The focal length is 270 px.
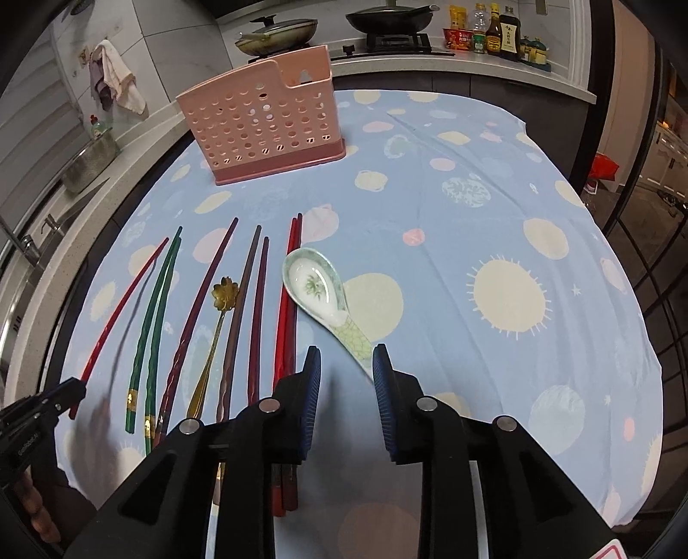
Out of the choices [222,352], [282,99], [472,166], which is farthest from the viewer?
[472,166]

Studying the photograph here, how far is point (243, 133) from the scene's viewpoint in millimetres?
258

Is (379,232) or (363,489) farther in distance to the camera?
(379,232)

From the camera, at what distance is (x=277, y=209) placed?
25.8cm

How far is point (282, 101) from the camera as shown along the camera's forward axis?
0.232 metres

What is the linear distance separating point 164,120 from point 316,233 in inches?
34.53

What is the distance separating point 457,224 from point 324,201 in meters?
0.128

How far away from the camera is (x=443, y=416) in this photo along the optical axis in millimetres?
71

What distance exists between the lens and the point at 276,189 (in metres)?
0.281

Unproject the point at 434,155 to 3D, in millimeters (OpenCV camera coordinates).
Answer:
(107, -160, 278)

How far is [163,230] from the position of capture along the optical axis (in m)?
0.287

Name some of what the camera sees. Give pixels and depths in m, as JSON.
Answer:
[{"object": "tabletop", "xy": [473, 193], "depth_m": 0.231}]

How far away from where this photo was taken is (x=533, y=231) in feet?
0.641

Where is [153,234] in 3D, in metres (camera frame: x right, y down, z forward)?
(-0.261, -0.074, 0.287)

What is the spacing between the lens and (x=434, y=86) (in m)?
0.573

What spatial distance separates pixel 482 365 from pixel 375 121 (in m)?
0.376

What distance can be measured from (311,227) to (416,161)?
149 mm

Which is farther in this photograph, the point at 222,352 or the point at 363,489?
the point at 222,352
